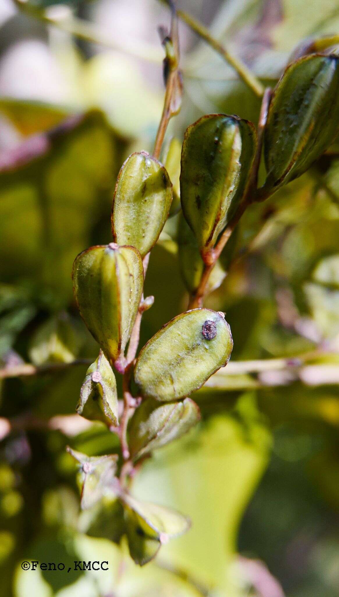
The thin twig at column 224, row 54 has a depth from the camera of 14.4 centimeters.
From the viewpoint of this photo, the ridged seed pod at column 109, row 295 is 10.1 centimeters away.
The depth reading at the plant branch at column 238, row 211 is 11.5 centimeters.
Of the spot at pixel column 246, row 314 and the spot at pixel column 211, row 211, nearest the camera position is the spot at pixel column 211, row 211.
